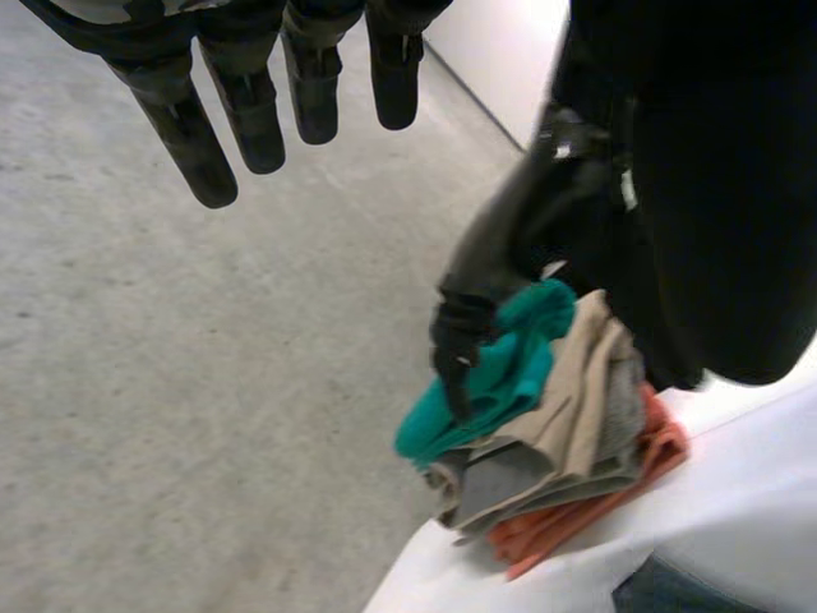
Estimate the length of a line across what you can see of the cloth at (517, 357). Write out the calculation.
True size: about 23.8 cm
Edges: (418, 465), (574, 297)
Size in pixels = sqrt((574 - 418)^2 + (465 - 297)^2) = 229 px
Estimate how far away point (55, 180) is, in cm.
78.8
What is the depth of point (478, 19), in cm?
205.9
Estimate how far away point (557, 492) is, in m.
0.446
